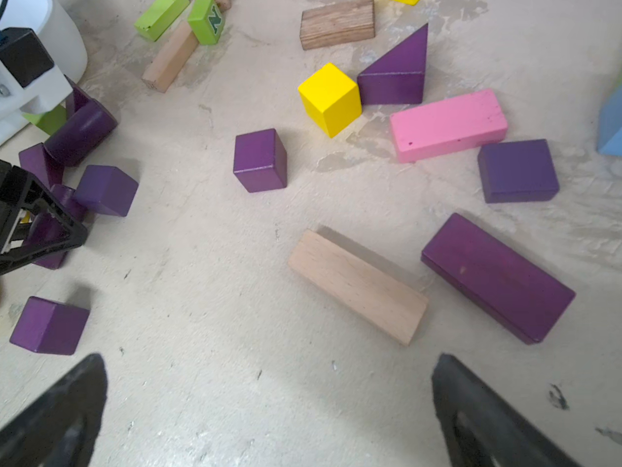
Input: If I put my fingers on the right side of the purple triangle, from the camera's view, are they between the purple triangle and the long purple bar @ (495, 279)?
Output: yes
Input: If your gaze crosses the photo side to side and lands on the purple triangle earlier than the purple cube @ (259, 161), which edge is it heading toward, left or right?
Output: left
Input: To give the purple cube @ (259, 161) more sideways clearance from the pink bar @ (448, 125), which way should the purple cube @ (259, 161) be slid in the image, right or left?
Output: left
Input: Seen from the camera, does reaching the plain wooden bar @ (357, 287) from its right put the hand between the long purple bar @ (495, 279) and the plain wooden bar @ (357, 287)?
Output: yes
